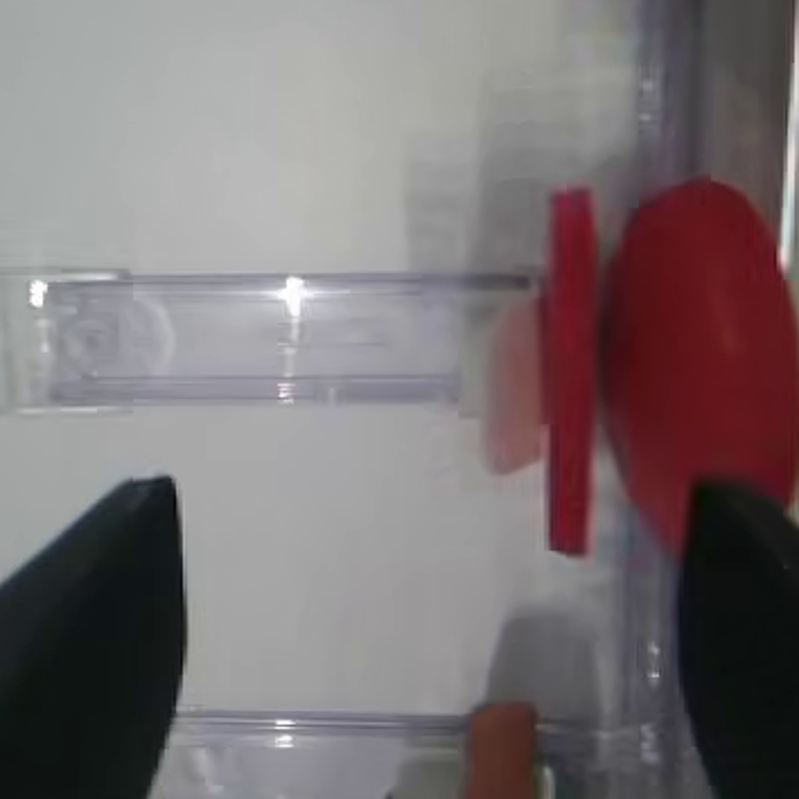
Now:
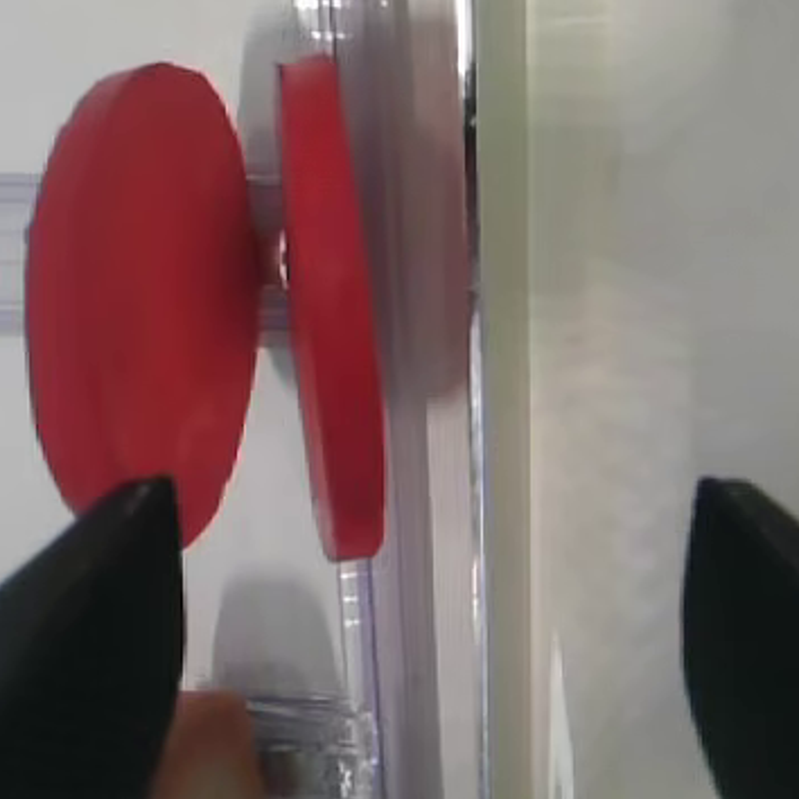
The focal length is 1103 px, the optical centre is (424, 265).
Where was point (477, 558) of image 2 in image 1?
hidden
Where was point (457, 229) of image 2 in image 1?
hidden
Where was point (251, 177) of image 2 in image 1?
hidden
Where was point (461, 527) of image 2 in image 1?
hidden
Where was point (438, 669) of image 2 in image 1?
hidden
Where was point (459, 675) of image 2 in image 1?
hidden
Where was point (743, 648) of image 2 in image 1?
on the gripper
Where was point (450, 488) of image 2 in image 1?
hidden
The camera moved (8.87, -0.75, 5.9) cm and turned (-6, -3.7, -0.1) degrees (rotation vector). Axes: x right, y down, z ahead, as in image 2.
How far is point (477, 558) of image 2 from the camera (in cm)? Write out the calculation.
Match in image 1: hidden, so can't triangulate
Depth by eye ≈ 24.2 cm
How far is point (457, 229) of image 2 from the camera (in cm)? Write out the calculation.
Match in image 1: hidden, so can't triangulate
Depth by eye ≈ 22.2 cm
